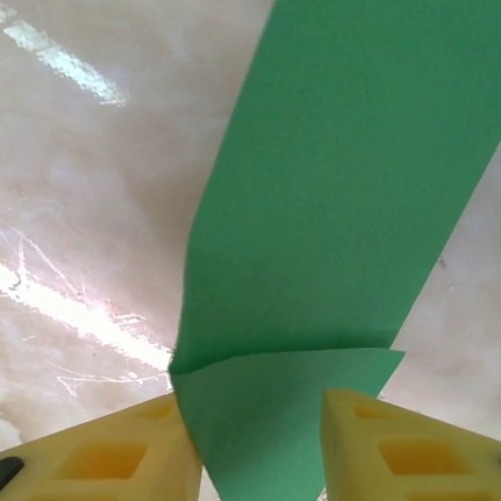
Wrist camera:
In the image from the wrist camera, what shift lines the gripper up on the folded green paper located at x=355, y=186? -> Right 2.6 cm / up 2.9 cm.
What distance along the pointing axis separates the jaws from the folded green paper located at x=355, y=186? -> Around 5.3 cm.
